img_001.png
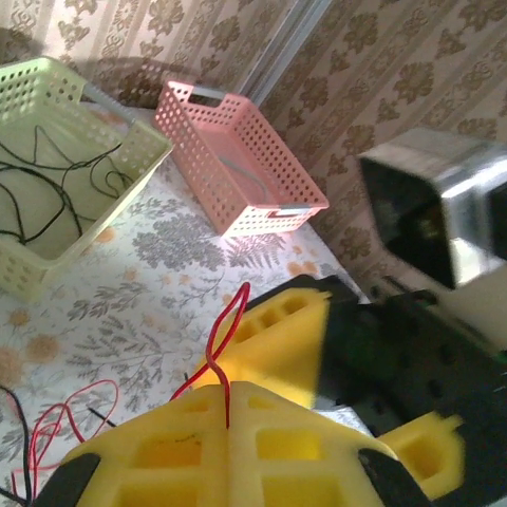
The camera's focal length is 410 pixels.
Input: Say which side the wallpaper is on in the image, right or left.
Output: Right.
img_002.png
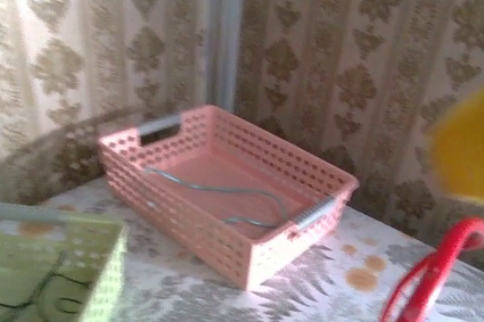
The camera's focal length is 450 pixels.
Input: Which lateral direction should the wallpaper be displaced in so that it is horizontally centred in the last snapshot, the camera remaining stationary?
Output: Left.
